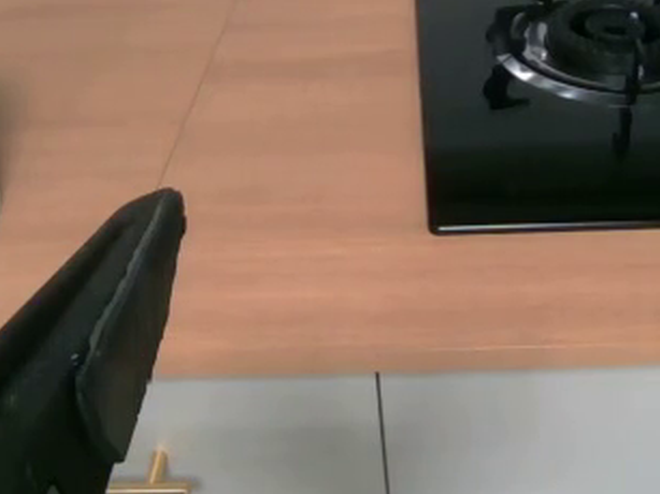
Judge whether the spot at pixel <54, 151> lies more than 100 cm away from the camera. Write 1 for yes and 0 for no. 0
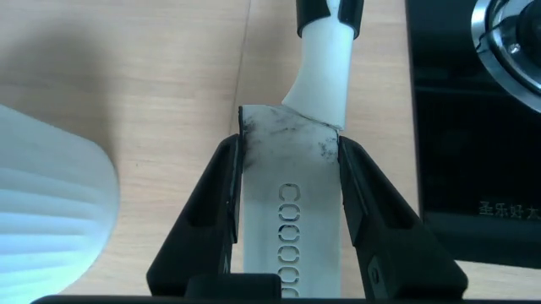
Judge whether the spot at pixel <365, 45> lies more than 70 cm away from the camera. Write 1 for yes and 0 for no. 0
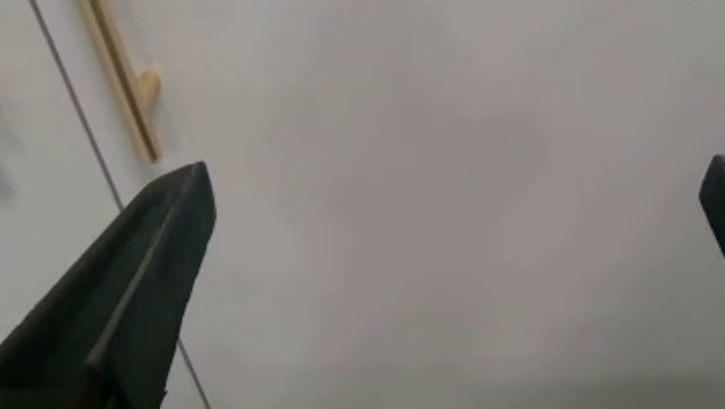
Judge whether the spot at pixel <685, 227> lies more than 80 cm away from the camera. Write 1 for yes and 0 for no. 0
